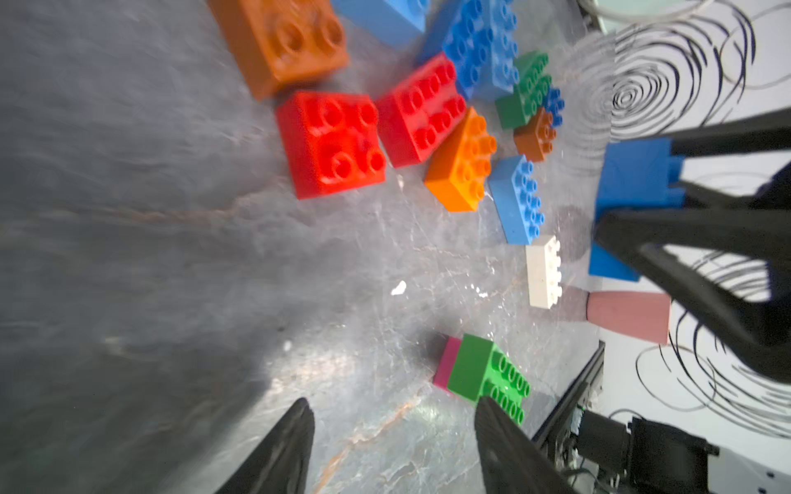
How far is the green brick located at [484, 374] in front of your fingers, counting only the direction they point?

around 4 cm

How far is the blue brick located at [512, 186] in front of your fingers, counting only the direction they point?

around 14 cm

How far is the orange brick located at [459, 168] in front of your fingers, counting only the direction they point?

around 9 cm

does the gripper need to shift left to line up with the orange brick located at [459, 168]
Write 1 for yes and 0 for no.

0

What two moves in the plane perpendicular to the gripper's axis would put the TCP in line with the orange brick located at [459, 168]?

right: 4 cm, then up: 6 cm

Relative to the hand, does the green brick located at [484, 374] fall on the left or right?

right

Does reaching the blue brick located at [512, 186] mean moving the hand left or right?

right

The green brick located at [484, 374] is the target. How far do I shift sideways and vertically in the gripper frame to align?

right: 5 cm, then down: 3 cm

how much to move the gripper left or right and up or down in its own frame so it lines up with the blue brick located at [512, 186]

right: 9 cm, then up: 3 cm

